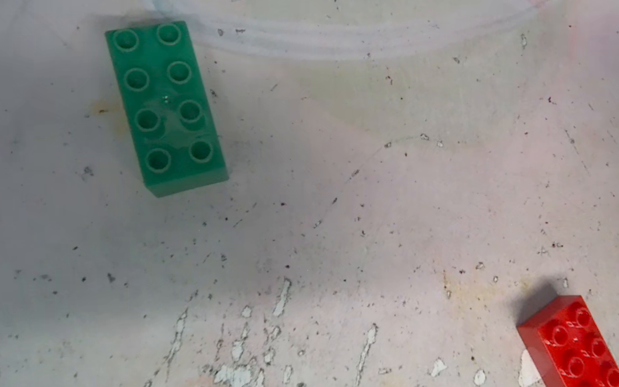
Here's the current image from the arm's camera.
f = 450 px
What's the camera depth reading for the point at 519,262? Report lengths in cm. Leave out the unit.
Answer: 22
What's the 3D distance the point at 205,309 to the point at 334,184? Report lengths in cm. Leave out the unit.
Answer: 8
I'd like the distance from the camera to the point at 447,278. Report lengths in cm. Leave out the unit.
Answer: 22
Let me know the depth of the point at 138,370. Report lengths in cm. Leave out the unit.
Answer: 20
What's the camera's distance to the point at 176,172? Report lengths in cm. Leave out the unit.
Answer: 20
